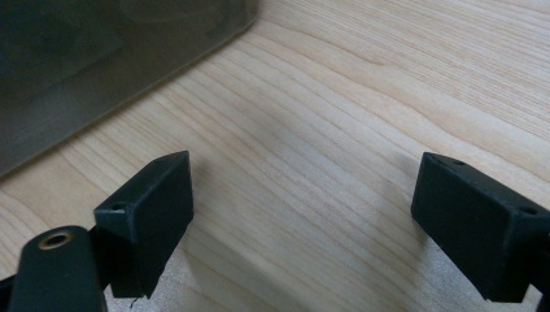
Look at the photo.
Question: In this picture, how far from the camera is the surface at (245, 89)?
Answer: 12.7 cm

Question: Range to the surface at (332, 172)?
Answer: 10.8 cm

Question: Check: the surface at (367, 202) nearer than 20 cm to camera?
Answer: yes

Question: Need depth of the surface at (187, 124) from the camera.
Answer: 11.8 cm

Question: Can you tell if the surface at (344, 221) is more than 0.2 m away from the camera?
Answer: no

